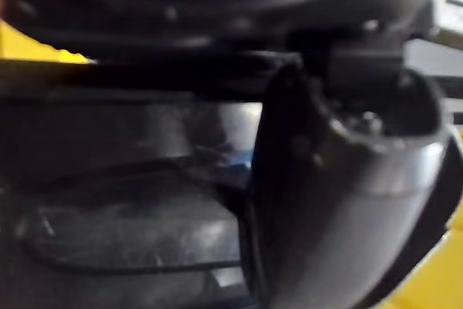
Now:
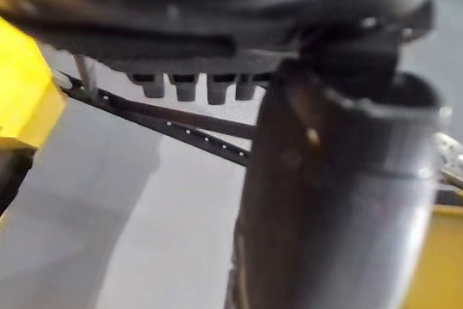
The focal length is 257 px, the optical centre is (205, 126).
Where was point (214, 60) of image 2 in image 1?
on the gripper
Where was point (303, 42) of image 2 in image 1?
on the gripper
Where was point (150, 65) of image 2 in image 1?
on the gripper
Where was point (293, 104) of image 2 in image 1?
on the gripper
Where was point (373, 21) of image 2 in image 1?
on the gripper
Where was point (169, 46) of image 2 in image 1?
on the gripper
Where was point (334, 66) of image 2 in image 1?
on the gripper
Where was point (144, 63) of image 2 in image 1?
on the gripper
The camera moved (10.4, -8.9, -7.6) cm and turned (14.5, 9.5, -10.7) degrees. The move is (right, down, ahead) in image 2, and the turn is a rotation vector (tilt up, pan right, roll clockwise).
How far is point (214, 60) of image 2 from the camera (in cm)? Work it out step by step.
In image 1: it moves with the camera, so can't triangulate
Estimated depth ≈ 6.5 cm
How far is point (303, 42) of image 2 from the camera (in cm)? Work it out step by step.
In image 1: it moves with the camera, so can't triangulate
Estimated depth ≈ 5.4 cm
